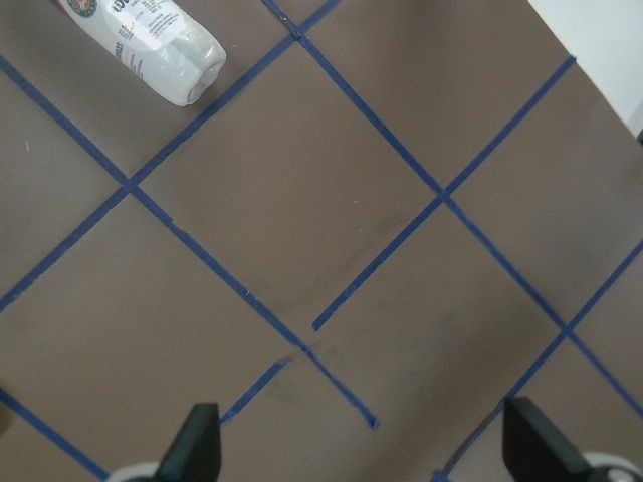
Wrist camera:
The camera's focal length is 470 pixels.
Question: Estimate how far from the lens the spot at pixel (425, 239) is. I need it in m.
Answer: 0.533 m

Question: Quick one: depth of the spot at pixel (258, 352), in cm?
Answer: 50.8 cm

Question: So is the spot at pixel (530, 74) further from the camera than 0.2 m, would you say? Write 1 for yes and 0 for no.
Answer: 1

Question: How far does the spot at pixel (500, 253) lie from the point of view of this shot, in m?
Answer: 0.551 m

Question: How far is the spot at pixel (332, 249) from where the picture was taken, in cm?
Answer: 51.5 cm

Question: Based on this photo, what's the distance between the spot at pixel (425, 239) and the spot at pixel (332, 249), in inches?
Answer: 4.3 in

